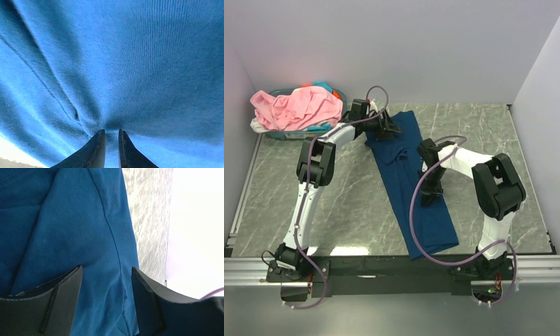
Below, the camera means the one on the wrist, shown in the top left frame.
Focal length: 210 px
Input: Tell me the sideways offset of the blue cloth at x=157, y=52 relative to the end effector.
Output: right 2.2 cm
Input: What's the depth to the blue cloth at x=157, y=52?
Output: 8.9 cm
